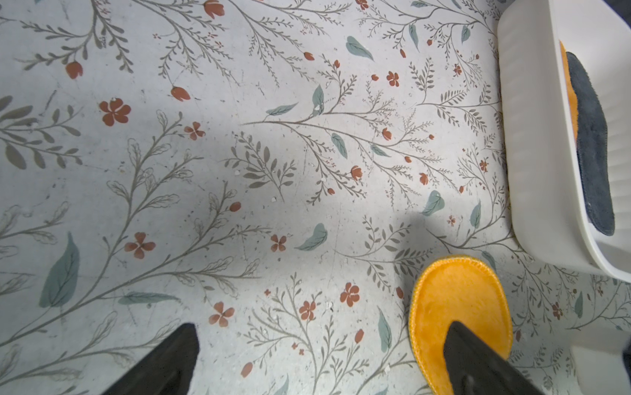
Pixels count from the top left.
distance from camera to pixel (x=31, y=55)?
About 5.8 inches
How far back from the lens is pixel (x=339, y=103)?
About 8.9 inches
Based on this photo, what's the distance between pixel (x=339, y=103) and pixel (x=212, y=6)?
About 4.8 inches
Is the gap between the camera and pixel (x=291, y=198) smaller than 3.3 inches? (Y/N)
N
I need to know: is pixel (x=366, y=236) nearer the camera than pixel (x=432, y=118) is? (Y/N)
Y
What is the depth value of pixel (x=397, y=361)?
About 8.1 inches
